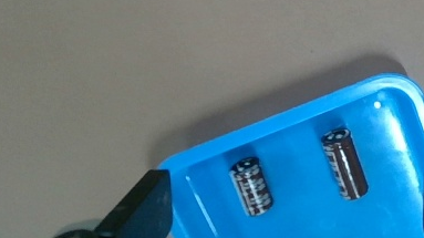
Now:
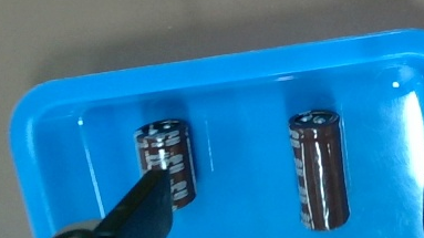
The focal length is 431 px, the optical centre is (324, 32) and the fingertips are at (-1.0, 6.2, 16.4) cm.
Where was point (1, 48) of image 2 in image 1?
[122, 143]
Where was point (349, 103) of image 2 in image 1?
[352, 121]
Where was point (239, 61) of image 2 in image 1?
[287, 117]
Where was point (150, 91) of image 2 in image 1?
[231, 148]
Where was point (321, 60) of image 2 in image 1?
[334, 104]
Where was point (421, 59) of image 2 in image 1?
[389, 88]
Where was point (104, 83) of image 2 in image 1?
[202, 150]
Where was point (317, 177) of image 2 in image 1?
[345, 169]
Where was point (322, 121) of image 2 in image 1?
[341, 136]
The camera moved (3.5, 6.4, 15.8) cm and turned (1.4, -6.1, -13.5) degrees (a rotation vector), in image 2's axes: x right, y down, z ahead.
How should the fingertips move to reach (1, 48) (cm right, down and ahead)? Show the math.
Same point in image 1: (122, 143)
Lens distortion: small
With the camera's turn undone = (122, 143) rotated by (-1.4, 6.1, 13.5) degrees = (154, 106)
Parallax in x = 154 - 1 = 153 px
Pixels from centre = 154 - 324 = -170 px
Depth = (focal length * move right - pixels from centre * move ahead) / parallax = (431 * 3.5 - (-170) * 15.8) / 153 = (1508.5 - (-2686)) / 153 = 4194.5 / 153 = 27.4 cm
Right of the camera ~ -20.8 cm
Down from the camera ~ 1.0 cm
Offset = (right, down, depth) - fingertips = (-20.8, 1.0, 27.4) - (-1.0, 6.2, 16.4) = (-19.8, -5.2, 11.0) cm
Is that point where the fingertips would close? no
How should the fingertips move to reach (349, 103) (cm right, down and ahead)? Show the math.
Same point in image 1: (352, 121)
Lens distortion: small
With the camera's turn undone = (352, 121) rotated by (-1.4, 6.1, 13.5) degrees = (375, 142)
Parallax in y = 142 - 103 = 39 px
Pixels from centre = 142 - 32 = 110 px
Depth = (focal length * move down - pixels from centre * move ahead) / parallax = (431 * 6.4 - 110 * 15.8) / 39 = (2758.4 - 1738) / 39 = 1020.4 / 39 = 26.2 cm
Right of the camera = (x - centre x) * depth / focal length = (349 - 324) * 26.2 / 431 = 1.5 cm
Down from the camera = (y - centre y) * depth / focal length = (103 - 32) * 26.2 / 431 = 4.3 cm
Offset = (right, down, depth) - fingertips = (1.5, 4.3, 26.2) - (-1.0, 6.2, 16.4) = (2.5, -1.9, 9.8) cm
Is that point where the fingertips would close? no
